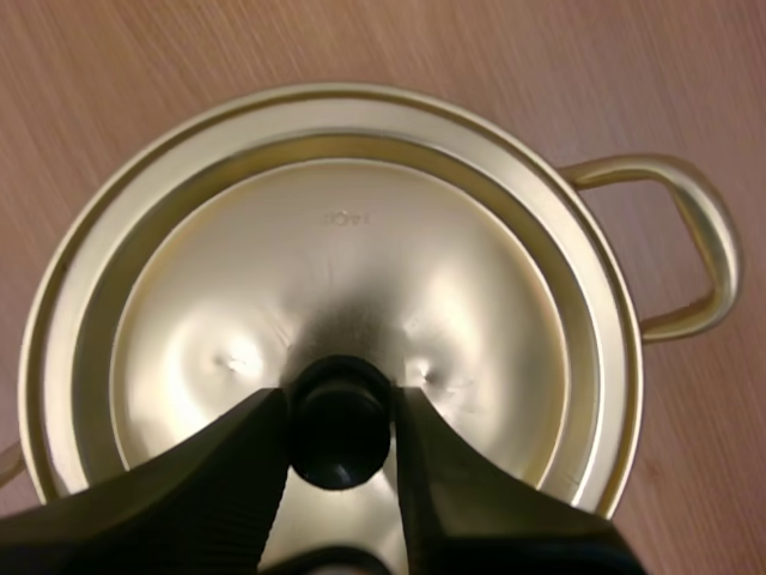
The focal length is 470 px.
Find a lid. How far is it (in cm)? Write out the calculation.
Pixel: (306, 224)
Edges: (41, 287), (627, 304)
Apparent size = √((627 - 41)² + (304 - 287)²) = 586 px
True size ≈ 16.1 cm
Depth = focal length · true size / apparent size = 470 · 16.1 / 586 = 12.9 cm
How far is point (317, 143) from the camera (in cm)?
12.8
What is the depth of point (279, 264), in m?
0.128
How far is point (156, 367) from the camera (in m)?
0.134
